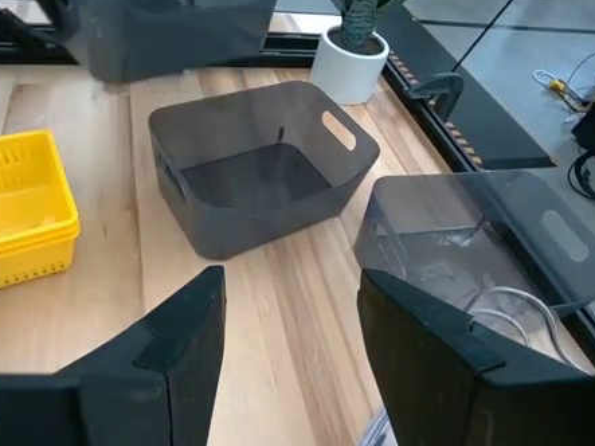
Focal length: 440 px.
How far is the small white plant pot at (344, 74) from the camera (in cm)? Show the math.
Real size ≈ 8.8 cm
Opposite edges: (316, 57), (379, 75)
Size in the image = √((379 - 316)² + (75 - 57)²) = 66 px
Distance from the camera = focal length · real size / size in the image = 440 · 8.8 / 66 = 58.7 cm
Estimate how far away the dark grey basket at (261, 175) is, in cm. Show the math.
Real size ≈ 15.8 cm
Opposite edges: (252, 90), (282, 235)
Size in the image = √((282 - 252)² + (235 - 90)²) = 148 px
Distance from the camera = focal length · real size / size in the image = 440 · 15.8 / 148 = 47.0 cm
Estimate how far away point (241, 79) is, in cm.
60.7
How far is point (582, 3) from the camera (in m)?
3.514
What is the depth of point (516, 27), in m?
3.006
